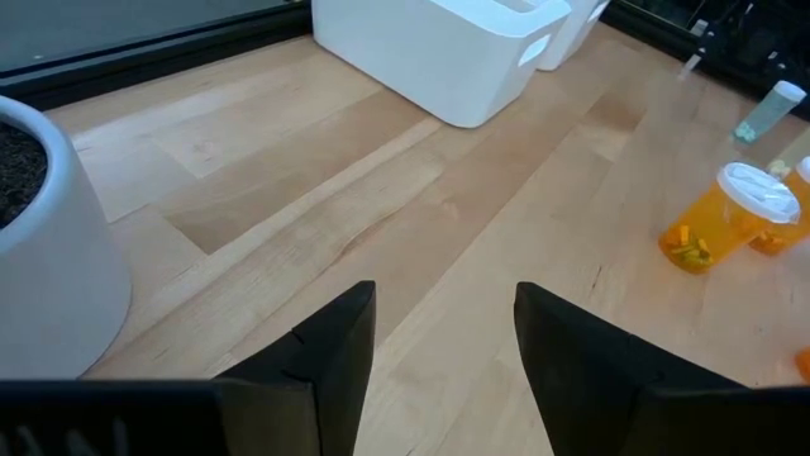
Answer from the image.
fingers to the white cap at pixel x=752, y=188 how far
approximately 23.9 cm
How far away along the pointing direction is the plant pot at pixel x=66, y=285 from the gripper fingertips?
approximately 1.9 cm
State the lateral offset of the plant pot at pixel x=66, y=285 with respect to the gripper tips.
left: 11.9 cm
